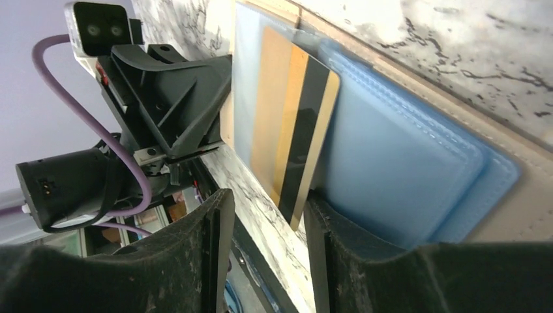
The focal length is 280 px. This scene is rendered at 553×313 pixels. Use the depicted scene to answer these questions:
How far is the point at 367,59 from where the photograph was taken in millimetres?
92

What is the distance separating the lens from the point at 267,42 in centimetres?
12.2

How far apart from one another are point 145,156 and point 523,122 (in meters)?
0.201

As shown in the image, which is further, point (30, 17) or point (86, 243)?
point (86, 243)

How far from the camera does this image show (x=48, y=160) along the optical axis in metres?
0.230

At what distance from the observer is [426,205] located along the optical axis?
8.2cm

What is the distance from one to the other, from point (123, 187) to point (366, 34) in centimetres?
25.9

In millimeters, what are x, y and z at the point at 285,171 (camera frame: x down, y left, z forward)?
(7, -4, 138)

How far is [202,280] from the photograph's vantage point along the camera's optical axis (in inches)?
3.21

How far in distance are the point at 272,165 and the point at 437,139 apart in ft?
0.285

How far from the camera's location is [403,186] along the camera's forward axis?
8.7cm

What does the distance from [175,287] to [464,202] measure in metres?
0.075

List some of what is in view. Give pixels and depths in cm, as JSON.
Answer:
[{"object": "light blue card", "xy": [246, 97], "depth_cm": 15.3}]

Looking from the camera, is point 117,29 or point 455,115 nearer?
point 455,115

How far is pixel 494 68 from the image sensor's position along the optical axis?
0.063 meters

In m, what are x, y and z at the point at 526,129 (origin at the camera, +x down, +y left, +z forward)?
(-0.006, -0.054, 0.061)

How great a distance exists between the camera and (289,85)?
0.117 m

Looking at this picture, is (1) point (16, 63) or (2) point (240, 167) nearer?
(2) point (240, 167)
